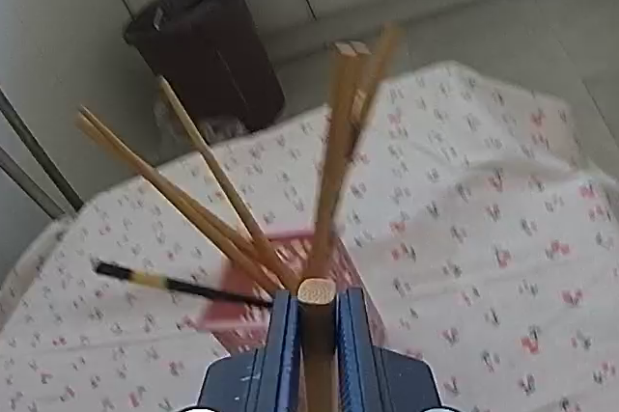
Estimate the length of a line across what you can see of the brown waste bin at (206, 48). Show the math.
Physical size ≈ 20.7 cm
Edge pixels: (162, 78), (261, 41)
Size in pixels = √((261 − 162)² + (78 − 41)²) = 106 px
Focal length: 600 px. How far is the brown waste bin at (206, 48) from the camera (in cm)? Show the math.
Distance from the camera = focal length × physical size / size in pixels = 600 × 20.7 / 106 = 117.2 cm
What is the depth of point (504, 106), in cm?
57.3
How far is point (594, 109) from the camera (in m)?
0.885
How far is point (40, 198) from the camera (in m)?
0.743
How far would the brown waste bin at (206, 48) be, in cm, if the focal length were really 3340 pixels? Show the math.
Distance from the camera = focal length × physical size / size in pixels = 3340 × 20.7 / 106 = 652.2 cm
